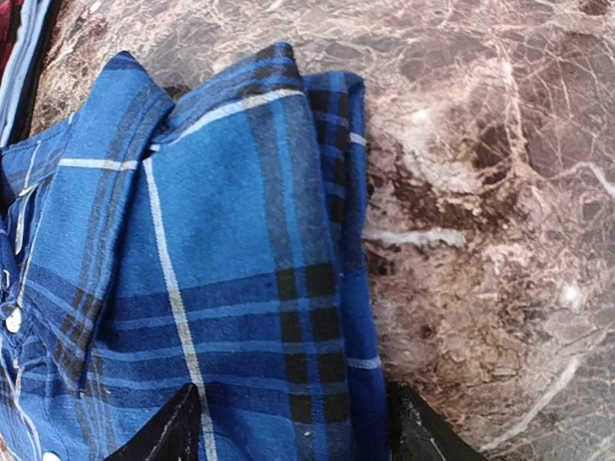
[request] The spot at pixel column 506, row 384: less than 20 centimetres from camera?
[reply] yep
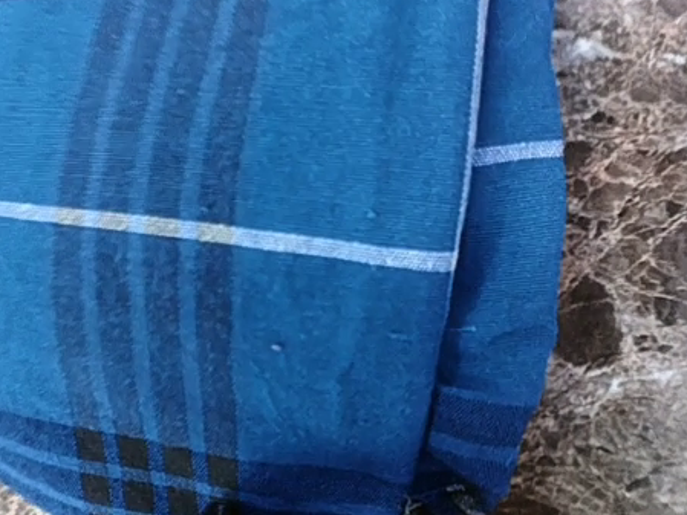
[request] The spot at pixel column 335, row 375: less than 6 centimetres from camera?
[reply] nope
